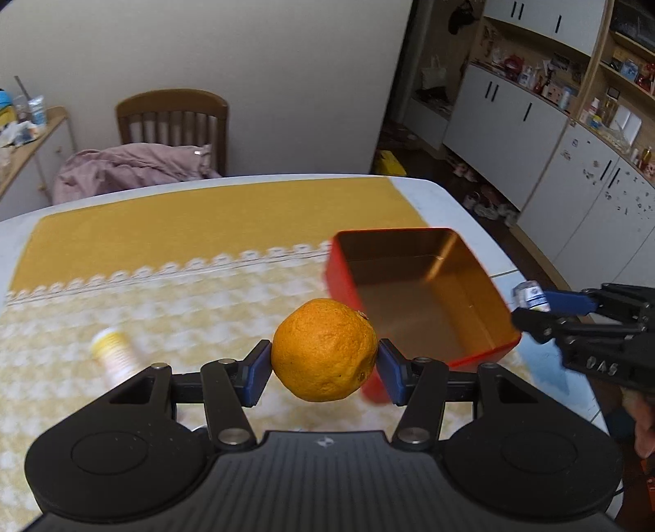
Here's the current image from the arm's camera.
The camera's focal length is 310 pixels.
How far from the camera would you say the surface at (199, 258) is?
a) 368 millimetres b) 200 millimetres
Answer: a
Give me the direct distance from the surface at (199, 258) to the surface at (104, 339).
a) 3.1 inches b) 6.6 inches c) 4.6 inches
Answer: b
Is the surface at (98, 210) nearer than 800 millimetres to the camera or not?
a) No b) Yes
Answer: b
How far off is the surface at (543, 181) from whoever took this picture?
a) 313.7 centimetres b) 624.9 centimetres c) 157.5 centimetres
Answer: c
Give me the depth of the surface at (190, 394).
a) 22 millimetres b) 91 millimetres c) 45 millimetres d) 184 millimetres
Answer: b
